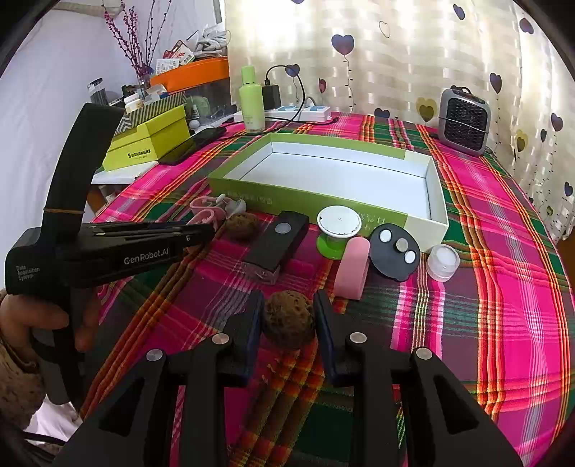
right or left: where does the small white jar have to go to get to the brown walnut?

left

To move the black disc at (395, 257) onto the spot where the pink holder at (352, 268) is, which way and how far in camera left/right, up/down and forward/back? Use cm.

3.9 cm left, 0.6 cm down, 1.2 cm back

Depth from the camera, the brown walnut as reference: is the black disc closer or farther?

farther

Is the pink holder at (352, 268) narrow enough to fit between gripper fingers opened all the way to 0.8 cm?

no

